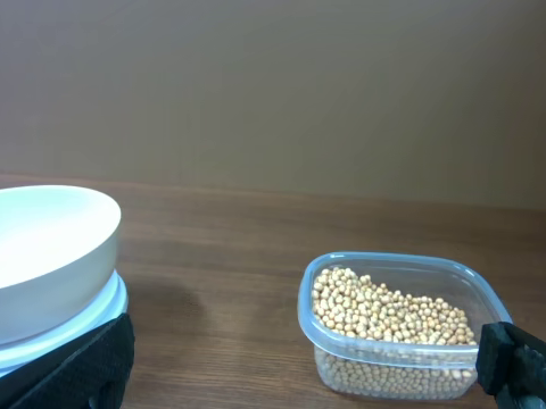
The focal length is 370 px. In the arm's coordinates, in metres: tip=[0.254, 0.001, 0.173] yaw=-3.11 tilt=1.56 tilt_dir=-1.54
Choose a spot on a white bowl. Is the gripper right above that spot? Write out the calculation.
White bowl: at (34, 232)
Where the gripper would land: below the image
Offset right in the image: about -0.263 m
Offset up in the image: about 0.235 m
Image right, in the arm's axes = (cos(yaw), sin(yaw)) = (cos(-3.11), sin(-3.11)) = (-1.000, -0.032)
Image up, in the arm's axes = (-sin(yaw), cos(yaw)) = (0.032, -1.000)
Move = offset right * image right + offset up * image up = -0.263 * (-1.000, -0.032) + 0.235 * (0.032, -1.000) = (0.271, -0.227) m
Target = tip + move = (0.254, 0.001) + (0.271, -0.227) = (0.525, -0.226) m
Length of the move = sqrt(0.271^2 + (-0.227)^2) = 0.354 m
Lined up (within 0.02 m)? 0.354 >= 0.02, so no
